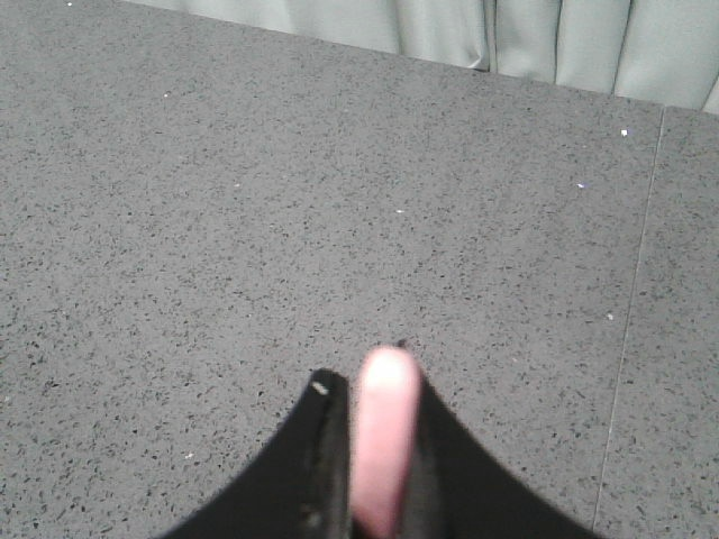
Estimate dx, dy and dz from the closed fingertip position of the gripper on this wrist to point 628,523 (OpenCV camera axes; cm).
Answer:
(12.0, 8.9, 13.5)

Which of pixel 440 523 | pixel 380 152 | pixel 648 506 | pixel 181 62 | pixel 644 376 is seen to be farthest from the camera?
pixel 181 62

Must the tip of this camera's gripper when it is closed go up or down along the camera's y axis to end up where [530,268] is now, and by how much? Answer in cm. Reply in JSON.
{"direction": "up", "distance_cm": 2.4}

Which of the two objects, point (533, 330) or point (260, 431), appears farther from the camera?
point (533, 330)

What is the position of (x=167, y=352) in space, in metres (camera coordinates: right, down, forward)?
(-0.108, 0.055, 0.321)

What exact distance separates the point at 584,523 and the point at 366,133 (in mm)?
314

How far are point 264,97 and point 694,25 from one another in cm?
34.2

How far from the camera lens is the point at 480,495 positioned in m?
0.069

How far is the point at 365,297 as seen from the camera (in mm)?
342

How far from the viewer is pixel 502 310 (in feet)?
1.090

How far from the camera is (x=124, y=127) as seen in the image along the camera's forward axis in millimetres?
468

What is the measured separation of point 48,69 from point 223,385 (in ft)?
1.334

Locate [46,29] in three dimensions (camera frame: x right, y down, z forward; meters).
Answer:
(-0.328, -0.240, 0.591)

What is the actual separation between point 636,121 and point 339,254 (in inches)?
10.74

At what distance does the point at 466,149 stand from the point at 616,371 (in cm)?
20.3

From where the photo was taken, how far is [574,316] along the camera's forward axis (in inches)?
12.89

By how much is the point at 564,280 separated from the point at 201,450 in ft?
0.764

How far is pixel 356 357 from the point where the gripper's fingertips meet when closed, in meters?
0.199

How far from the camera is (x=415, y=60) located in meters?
0.525

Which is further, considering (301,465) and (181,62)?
(181,62)

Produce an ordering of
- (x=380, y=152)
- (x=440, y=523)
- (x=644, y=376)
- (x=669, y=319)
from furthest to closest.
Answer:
1. (x=380, y=152)
2. (x=669, y=319)
3. (x=644, y=376)
4. (x=440, y=523)

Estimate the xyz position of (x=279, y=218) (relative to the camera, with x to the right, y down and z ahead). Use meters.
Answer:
(-0.054, -0.027, 0.390)

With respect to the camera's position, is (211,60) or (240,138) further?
(211,60)

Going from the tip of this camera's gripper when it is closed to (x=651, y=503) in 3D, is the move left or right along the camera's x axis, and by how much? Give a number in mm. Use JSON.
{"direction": "right", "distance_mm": 133}

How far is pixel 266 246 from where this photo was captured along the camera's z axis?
373 mm

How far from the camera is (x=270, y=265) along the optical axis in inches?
14.23

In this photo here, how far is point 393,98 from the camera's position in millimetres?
485
